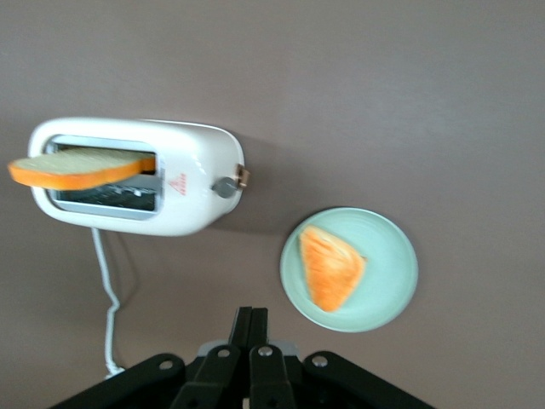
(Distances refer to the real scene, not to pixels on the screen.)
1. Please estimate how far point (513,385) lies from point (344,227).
37.0 centimeters
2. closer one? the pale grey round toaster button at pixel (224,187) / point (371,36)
the pale grey round toaster button at pixel (224,187)
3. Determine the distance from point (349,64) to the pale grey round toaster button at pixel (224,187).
25.6 centimeters
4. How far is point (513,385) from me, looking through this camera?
51.2 centimeters
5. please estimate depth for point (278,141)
49.3 centimeters
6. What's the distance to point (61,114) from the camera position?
53.5 centimeters
